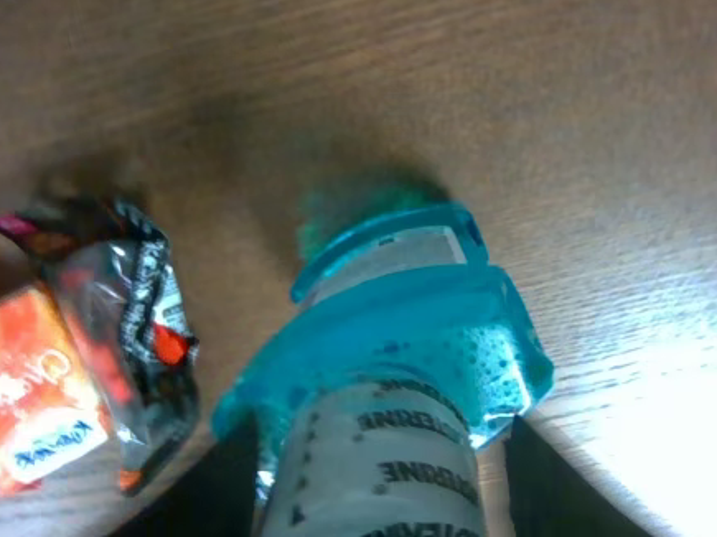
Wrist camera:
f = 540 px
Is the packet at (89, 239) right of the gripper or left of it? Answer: left
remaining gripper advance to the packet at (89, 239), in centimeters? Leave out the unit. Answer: 12.5
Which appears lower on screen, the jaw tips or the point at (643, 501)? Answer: the point at (643, 501)
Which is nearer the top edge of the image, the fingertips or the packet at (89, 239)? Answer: the packet at (89, 239)
